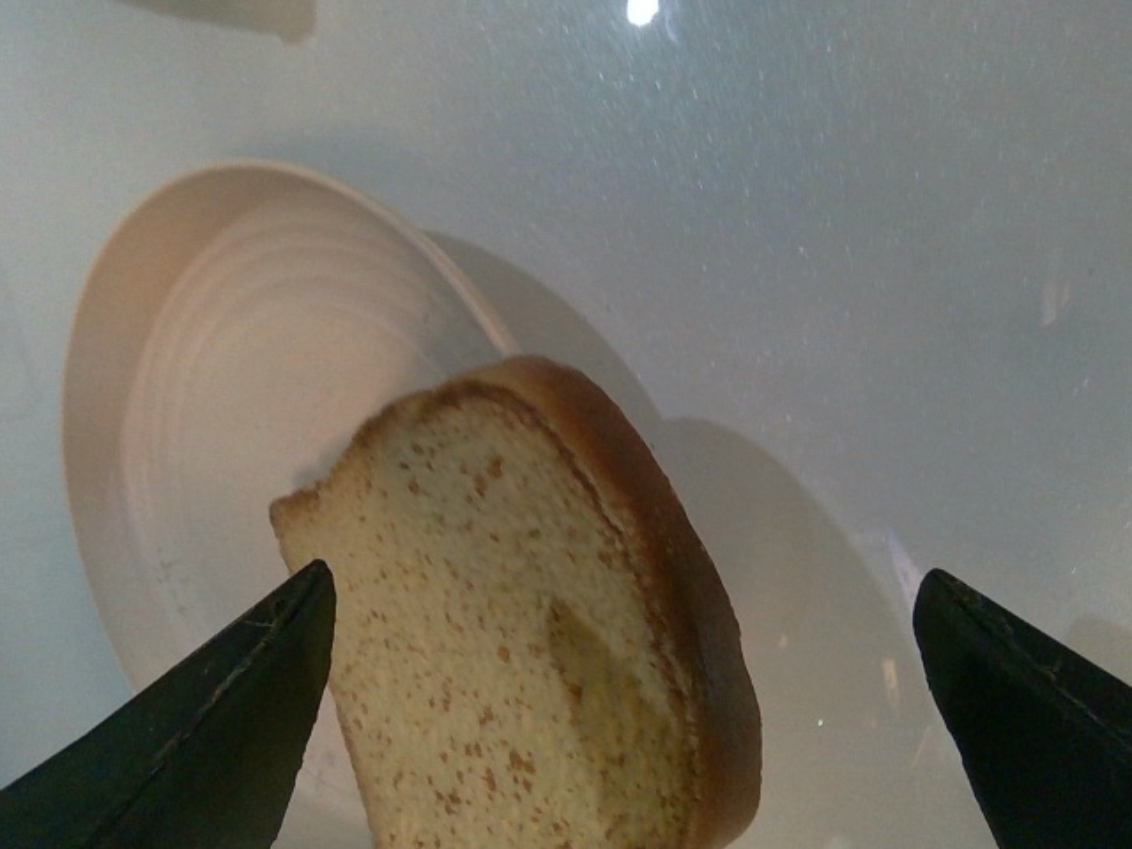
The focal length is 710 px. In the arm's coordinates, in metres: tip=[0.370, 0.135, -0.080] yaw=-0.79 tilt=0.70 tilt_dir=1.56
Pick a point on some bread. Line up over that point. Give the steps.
Bread: pixel (531, 621)
Spot straight below the gripper: (661, 569)
Error right in the picture ≈ -0.030 m
Error up in the picture ≈ -0.016 m
Picture right, in the arm's axes = (cos(yaw), sin(yaw)) = (cos(-0.79), sin(-0.79)) = (0.704, -0.710)
Picture up, in the arm's axes = (-sin(yaw), cos(yaw)) = (0.710, 0.704)
Move = error right × picture right + error up × picture up = -0.030 × (0.704, -0.710) + (-0.016) × (0.710, 0.704) = (-0.032, 0.010) m
Goal = tip + move = (0.370, 0.135) + (-0.032, 0.010) = (0.338, 0.145) m
Length of the move = √((-0.032)² + 0.010²) = 0.034 m
Lined up to begin with (within 0.02 m)? 0.034 ≥ 0.02, so no
